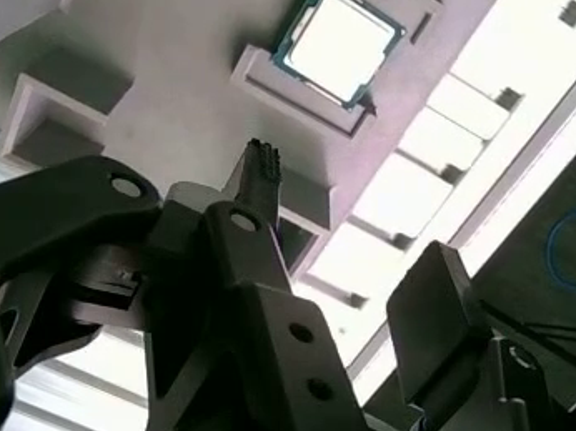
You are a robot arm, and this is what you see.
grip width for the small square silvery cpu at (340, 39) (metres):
0.04
